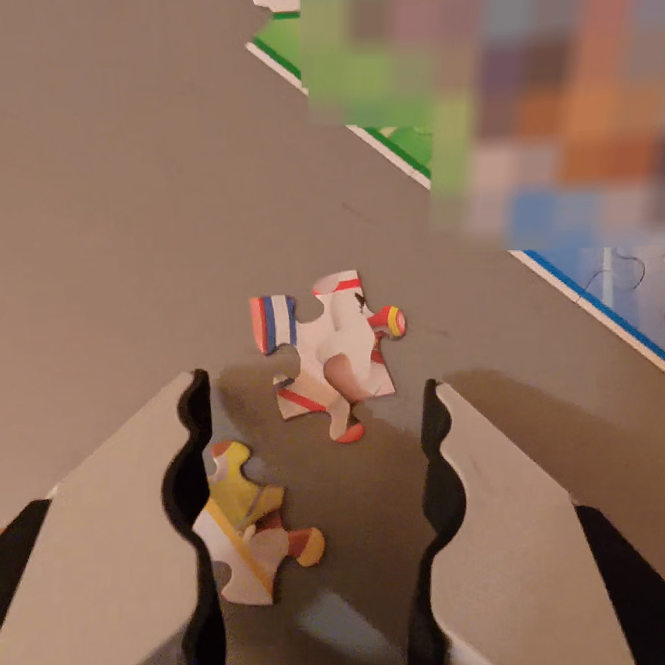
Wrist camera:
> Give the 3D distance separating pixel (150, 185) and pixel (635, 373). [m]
0.157
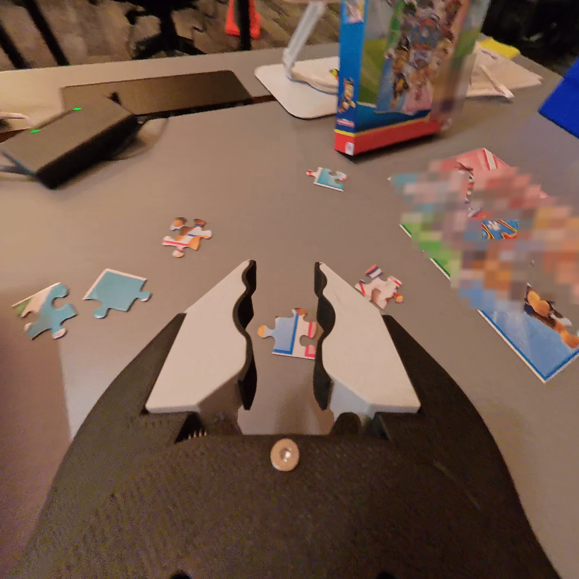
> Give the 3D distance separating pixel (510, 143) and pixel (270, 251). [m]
0.441
